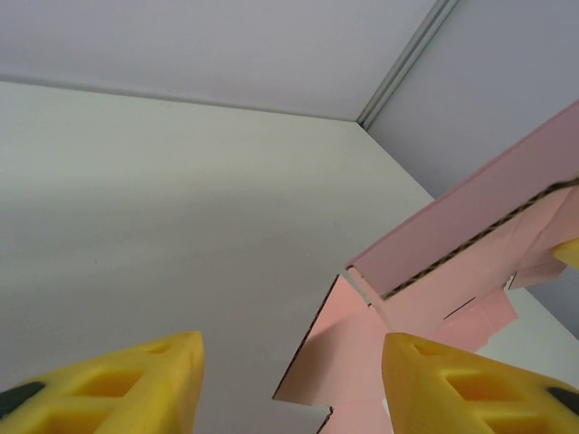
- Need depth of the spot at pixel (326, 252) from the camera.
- 439 millimetres
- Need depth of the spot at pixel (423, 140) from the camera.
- 821 millimetres
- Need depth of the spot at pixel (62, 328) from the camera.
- 240 millimetres
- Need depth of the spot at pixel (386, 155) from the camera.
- 791 millimetres
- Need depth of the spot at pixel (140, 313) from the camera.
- 274 millimetres
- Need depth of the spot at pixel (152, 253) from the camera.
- 318 millimetres
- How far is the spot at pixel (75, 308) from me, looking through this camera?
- 253 millimetres
